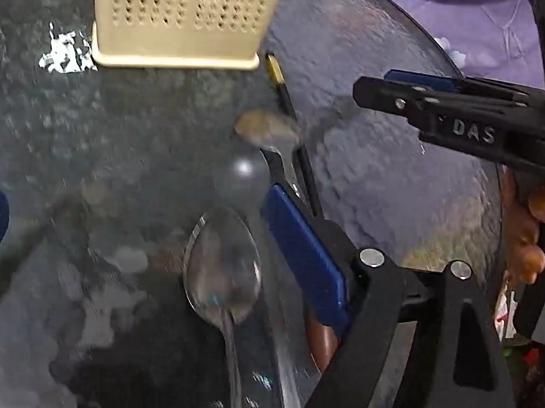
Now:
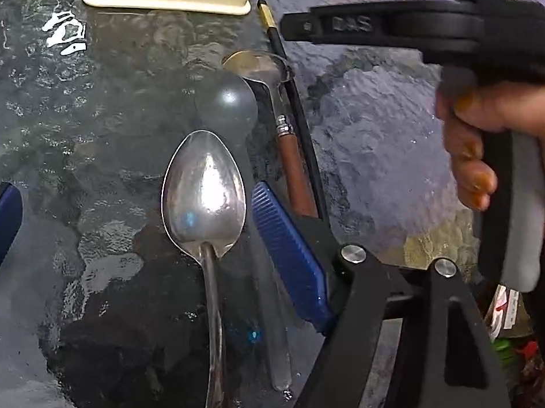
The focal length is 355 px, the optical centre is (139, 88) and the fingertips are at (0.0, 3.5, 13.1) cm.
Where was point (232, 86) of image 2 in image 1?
[246, 155]
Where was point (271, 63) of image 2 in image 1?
[282, 126]
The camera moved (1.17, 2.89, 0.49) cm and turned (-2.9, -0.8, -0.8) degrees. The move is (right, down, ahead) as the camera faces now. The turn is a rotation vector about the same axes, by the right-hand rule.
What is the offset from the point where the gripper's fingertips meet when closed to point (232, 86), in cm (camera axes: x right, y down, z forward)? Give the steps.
Match in image 1: (246, 155)
Lens distortion: small
With the camera's turn undone = (246, 155) rotated by (2.9, 0.8, 0.8) degrees = (250, 138)
Parallax in y = 138 - 86 = 52 px
Pixels from centre = 138 - 88 = 50 px
Depth = (focal length × move down - pixels from centre × move ahead) / parallax = (355 × 2.89 - 50 × 0.49) / 52 = (1025.95 - 24.5) / 52 = 1001.45 / 52 = 19.3 cm
Right of the camera = (x - centre x) × depth / focal length = (232 - 139) × 19.3 / 355 = 5.1 cm
Down from the camera = (y - centre y) × depth / focal length = (86 - 88) × 19.3 / 355 = -0.1 cm
From the fingertips = (right, down, depth) - fingertips = (5.1, -0.1, 19.3) - (0.0, 3.5, 13.1) = (5.1, -3.6, 6.2) cm
Between the fingers? no
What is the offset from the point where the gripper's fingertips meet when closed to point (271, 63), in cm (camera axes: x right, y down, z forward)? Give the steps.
Match in image 1: (282, 126)
Lens distortion: too large to triangulate
Depth ≈ 21.4 cm
Right of the camera ≈ 8.4 cm
Down from the camera ≈ -1.6 cm
From the fingertips = (right, down, depth) - fingertips = (8.4, -1.6, 21.4) - (0.0, 3.5, 13.1) = (8.4, -5.1, 8.3) cm
Between the fingers? no
